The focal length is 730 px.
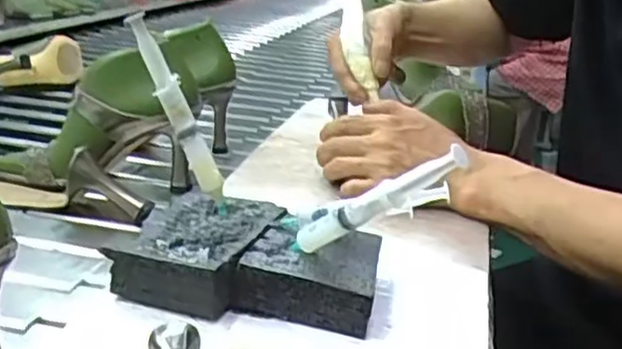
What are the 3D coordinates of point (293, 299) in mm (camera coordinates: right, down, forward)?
(-11, 78, 454)

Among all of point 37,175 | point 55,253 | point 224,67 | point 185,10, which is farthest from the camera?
point 185,10

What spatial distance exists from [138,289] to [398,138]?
0.299m

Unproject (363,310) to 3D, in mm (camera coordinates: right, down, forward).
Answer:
(32, 83, 443)

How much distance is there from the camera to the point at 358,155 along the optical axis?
0.671m

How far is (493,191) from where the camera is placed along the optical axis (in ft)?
2.090

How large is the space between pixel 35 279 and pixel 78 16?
140.8cm

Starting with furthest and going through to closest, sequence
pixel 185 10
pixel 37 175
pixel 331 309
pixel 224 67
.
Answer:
pixel 185 10 > pixel 224 67 > pixel 37 175 > pixel 331 309

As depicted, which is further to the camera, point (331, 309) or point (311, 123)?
point (311, 123)

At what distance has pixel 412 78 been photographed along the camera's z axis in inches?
40.08

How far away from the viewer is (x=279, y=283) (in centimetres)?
45.4

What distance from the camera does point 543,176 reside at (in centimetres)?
63.0

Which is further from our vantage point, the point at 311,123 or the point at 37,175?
the point at 311,123

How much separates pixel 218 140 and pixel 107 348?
45.7 centimetres

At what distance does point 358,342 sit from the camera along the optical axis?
44.4cm

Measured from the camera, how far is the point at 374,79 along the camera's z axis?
0.736 meters

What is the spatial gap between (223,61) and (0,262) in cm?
51.5

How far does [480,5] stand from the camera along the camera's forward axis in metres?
0.908

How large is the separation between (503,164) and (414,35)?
262mm

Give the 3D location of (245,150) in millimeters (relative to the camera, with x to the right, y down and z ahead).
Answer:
(-91, -33, 1007)

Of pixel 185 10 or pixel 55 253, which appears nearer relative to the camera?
pixel 55 253

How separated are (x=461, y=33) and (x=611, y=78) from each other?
194mm

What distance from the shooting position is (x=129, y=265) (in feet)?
1.503
